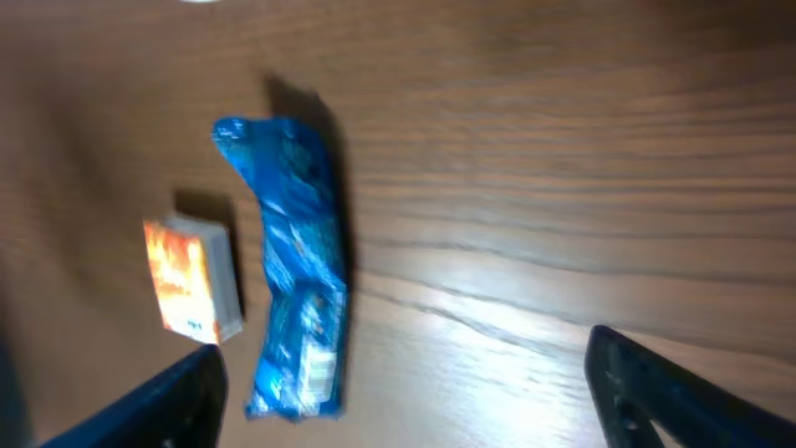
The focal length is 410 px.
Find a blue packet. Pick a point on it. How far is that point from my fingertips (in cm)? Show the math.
Where the fingertips would meet: at (393, 370), depth ~ 9.5 cm
Blue packet: at (271, 148), depth ~ 19.1 cm
Ahead = object depth - fingertip depth = 19.1 - 9.5 = 9.6 cm
Right of the fingertips ~ -5.8 cm
Down from the fingertips ~ -7.0 cm
Distance = sqrt(ahead**2 + right**2 + down**2) = sqrt(9.6**2 + (-5.8)**2 + (-7.0)**2) = 13.2 cm
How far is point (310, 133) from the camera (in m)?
0.201
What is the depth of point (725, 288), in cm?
15.9
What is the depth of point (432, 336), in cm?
22.1
